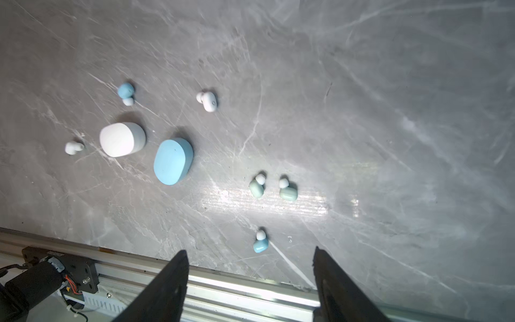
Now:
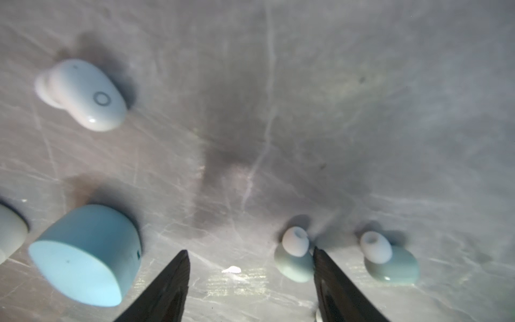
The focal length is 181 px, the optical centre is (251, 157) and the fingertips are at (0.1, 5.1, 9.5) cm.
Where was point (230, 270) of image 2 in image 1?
[223, 192]
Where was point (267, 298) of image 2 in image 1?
[235, 219]
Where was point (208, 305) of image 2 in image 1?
[203, 219]
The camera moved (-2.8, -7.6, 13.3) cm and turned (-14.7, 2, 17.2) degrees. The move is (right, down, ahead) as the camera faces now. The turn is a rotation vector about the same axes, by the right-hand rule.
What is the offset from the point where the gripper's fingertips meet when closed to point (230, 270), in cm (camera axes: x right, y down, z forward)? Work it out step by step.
Same point in image 1: (223, 192)
Lens distortion: small
Without the rotation = (223, 192) rotated by (14.7, -2, -17.2) degrees = (222, 153)
Disparity in y = 153 - 270 = -117 px
Pixels from centre = 153 - 157 = -4 px
Depth = (focal length * move down - pixels from centre * move ahead) / disparity = (181 * (-7.6) - (-4) * 13.3) / (-117) = (-1375.6 - (-53.2)) / (-117) = -1322.4 / (-117) = 11.3 cm
Right of the camera: about -1.4 cm
Down from the camera: about 6.6 cm
Offset = (right, down, depth) - fingertips = (-1.4, 6.6, 11.3) - (0.1, 5.1, 9.5) = (-1.5, 1.5, 1.8) cm
If I closed now, would that point be between the fingertips? no
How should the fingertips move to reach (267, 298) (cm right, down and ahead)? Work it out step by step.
Same point in image 1: (235, 219)
Lens distortion: small
Without the rotation = (235, 219) rotated by (14.7, -2, -17.2) degrees = (241, 174)
Disparity in y = 174 - 298 = -124 px
Pixels from centre = 174 - 157 = 17 px
Depth = (focal length * move down - pixels from centre * move ahead) / disparity = (181 * (-7.6) - 17 * 13.3) / (-124) = (-1375.6 - 226.1) / (-124) = -1601.7 / (-124) = 12.9 cm
Right of the camera: about 1.1 cm
Down from the camera: about 9.4 cm
Offset = (right, down, depth) - fingertips = (1.1, 9.4, 12.9) - (0.1, 5.1, 9.5) = (1.0, 4.3, 3.4) cm
If I closed now, would that point be between the fingertips? no
